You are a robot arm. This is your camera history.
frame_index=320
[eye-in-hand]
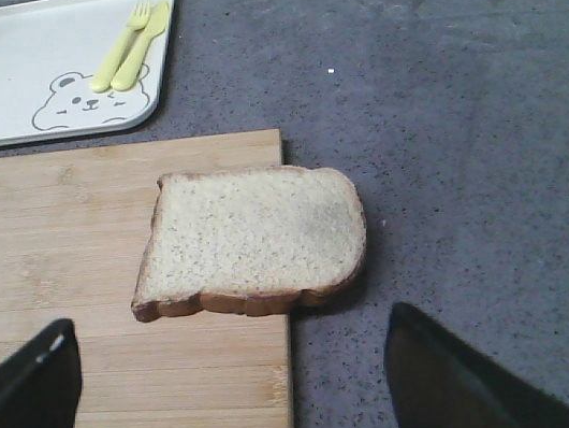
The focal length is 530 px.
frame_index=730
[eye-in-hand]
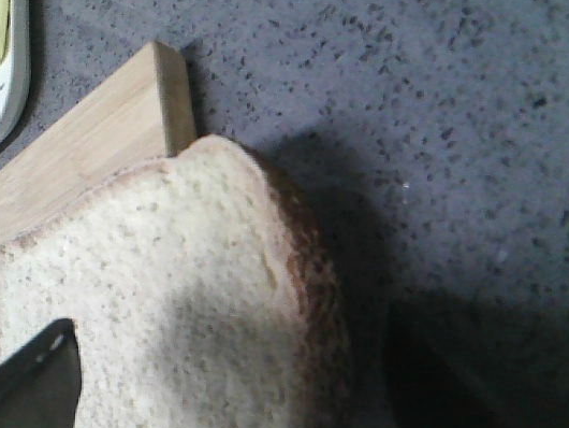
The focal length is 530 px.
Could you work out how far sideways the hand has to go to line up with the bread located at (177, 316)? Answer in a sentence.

The horizontal offset in the image from the tool tip to the bread located at (177, 316) is 1.5 cm left.

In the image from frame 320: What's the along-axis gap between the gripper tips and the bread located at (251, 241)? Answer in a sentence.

Counting only the direction the gripper points, the bread located at (251, 241) is ahead of the jaw tips by 19.8 cm.

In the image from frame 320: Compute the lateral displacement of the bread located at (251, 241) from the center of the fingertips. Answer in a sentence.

The lateral shift required before the jaws line up with the bread located at (251, 241) is 1.1 cm right.

